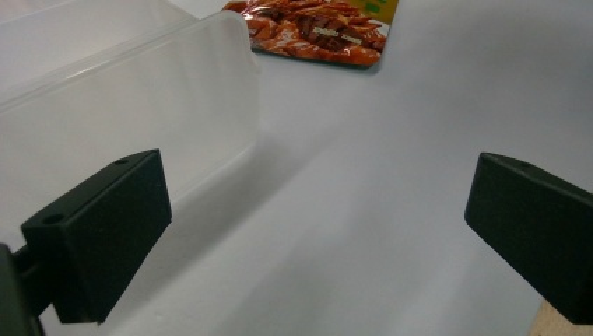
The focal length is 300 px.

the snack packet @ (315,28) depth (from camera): 26.8 cm
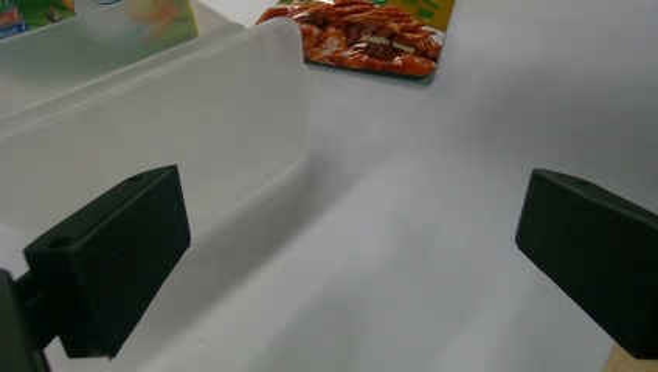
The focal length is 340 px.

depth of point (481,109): 23.3 cm
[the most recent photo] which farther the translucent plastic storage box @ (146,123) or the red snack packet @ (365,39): The red snack packet
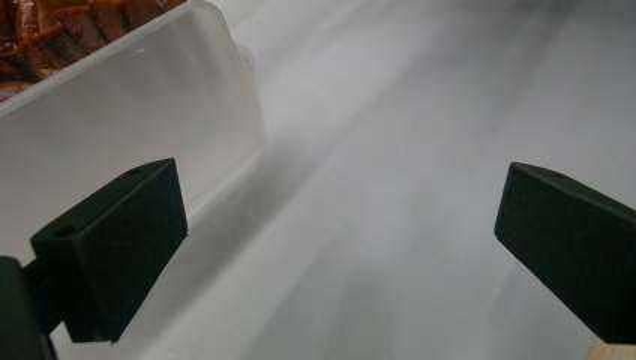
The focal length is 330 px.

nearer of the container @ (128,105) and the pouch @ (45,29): The container
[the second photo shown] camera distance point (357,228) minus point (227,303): 2.3 cm
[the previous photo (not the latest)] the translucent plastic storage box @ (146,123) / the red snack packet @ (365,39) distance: 20.8 cm
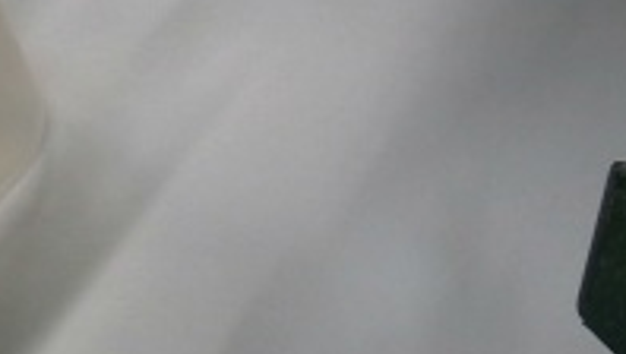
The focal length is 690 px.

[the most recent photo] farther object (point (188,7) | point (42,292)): Point (188,7)
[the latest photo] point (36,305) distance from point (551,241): 11.7 cm
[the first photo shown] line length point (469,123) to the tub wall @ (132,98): 20.6 cm
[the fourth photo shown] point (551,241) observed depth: 15.4 cm
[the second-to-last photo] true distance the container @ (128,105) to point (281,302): 9.7 cm
